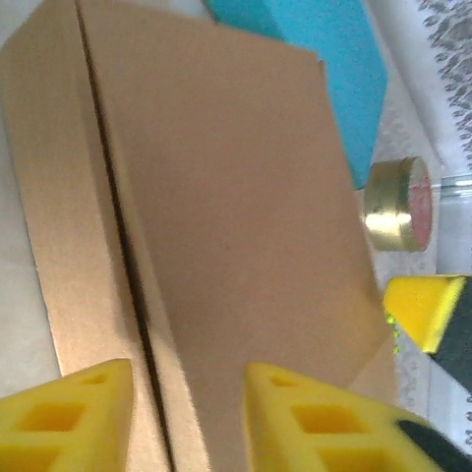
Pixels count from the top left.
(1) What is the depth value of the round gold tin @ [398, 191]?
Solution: Roughly 366 millimetres
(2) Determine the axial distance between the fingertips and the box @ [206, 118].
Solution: Roughly 61 millimetres
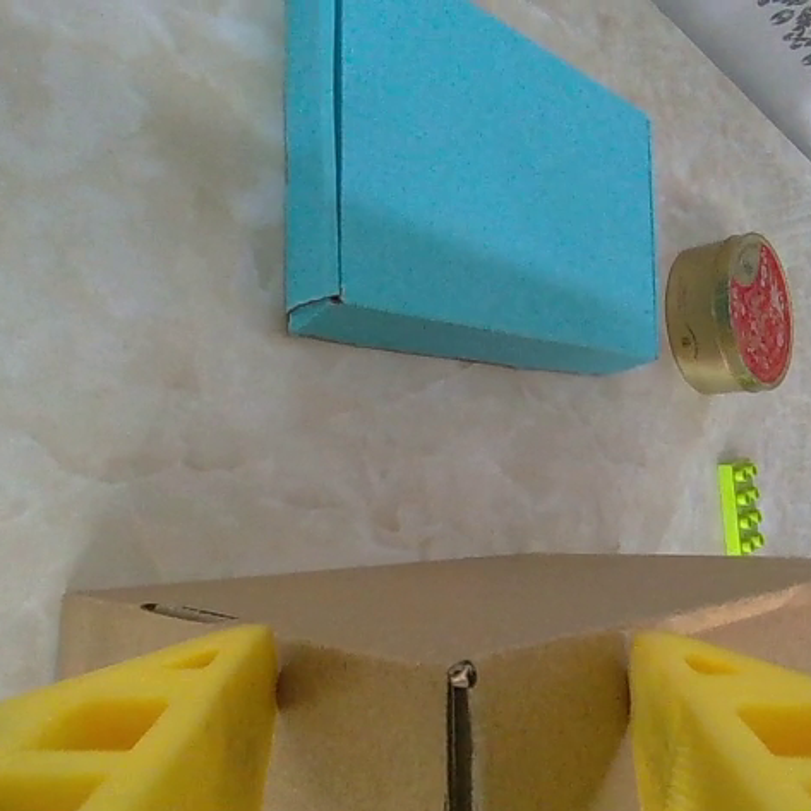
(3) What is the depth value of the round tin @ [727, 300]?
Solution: Roughly 384 millimetres
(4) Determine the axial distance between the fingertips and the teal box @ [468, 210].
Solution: Roughly 192 millimetres
